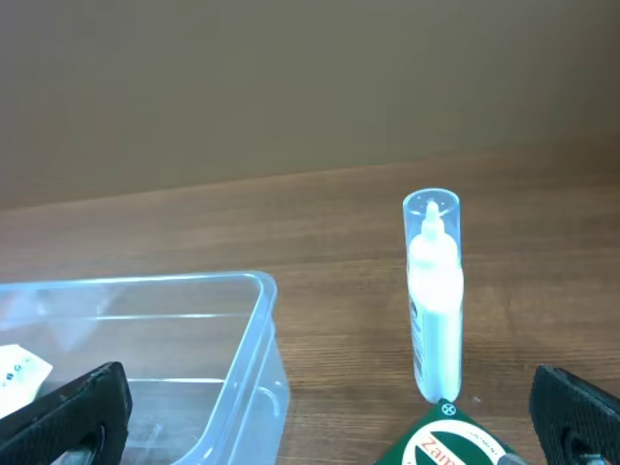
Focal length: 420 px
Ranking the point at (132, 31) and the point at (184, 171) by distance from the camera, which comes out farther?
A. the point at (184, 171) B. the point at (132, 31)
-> A
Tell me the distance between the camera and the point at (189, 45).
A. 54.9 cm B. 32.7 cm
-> A
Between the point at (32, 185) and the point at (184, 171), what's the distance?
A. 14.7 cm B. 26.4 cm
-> B
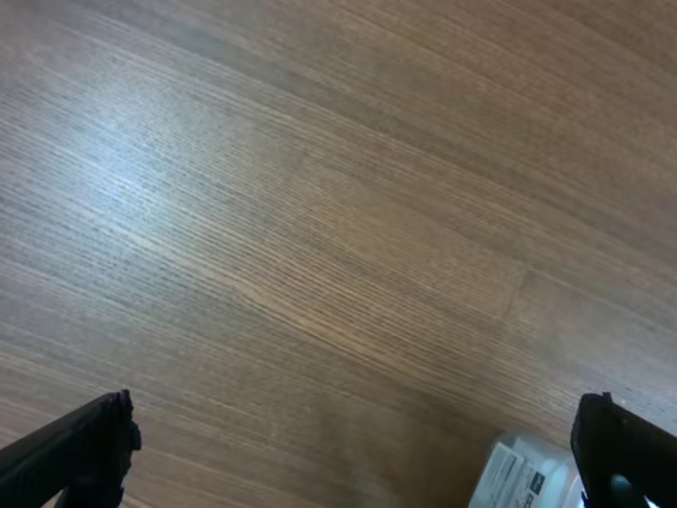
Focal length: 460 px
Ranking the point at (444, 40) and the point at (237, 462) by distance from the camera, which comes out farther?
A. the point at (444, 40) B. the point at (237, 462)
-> A
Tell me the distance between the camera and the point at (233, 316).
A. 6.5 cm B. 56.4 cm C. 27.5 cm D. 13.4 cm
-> C
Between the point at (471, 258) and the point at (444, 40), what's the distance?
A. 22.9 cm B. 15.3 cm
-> B
